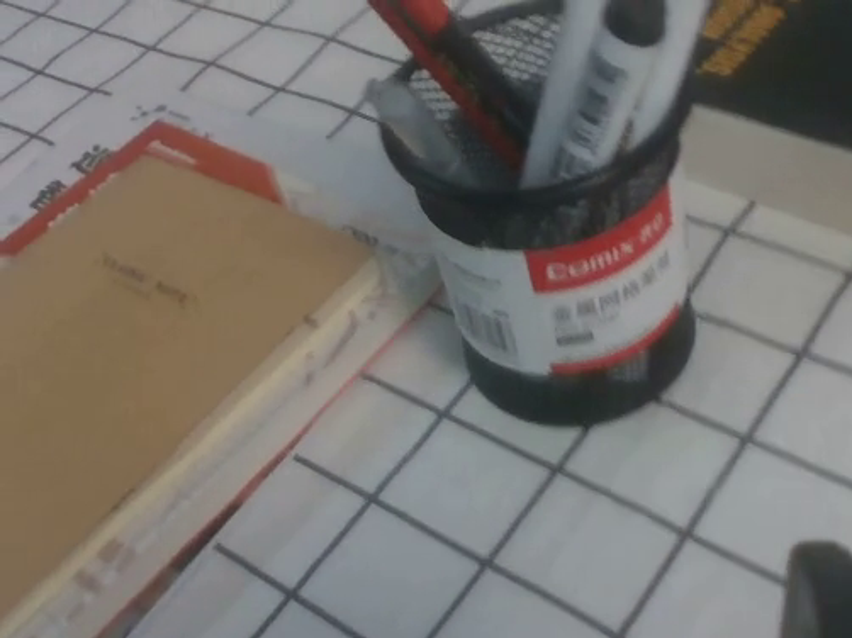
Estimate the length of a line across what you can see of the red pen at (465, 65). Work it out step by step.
Physical size ≈ 1.6 cm
Edges: (441, 87), (483, 50)
Size in the image = √((483 - 441)² + (87 - 50)²) = 56 px
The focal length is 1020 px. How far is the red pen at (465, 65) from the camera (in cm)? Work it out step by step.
Depth = focal length · physical size / size in the image = 1020 · 1.6 / 56 = 29.1 cm
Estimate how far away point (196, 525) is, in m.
0.340
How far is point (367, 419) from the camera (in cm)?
36.2
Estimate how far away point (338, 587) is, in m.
0.320
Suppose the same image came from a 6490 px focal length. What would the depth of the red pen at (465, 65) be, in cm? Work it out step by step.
Depth = focal length · physical size / size in the image = 6490 · 1.6 / 56 = 185.4 cm
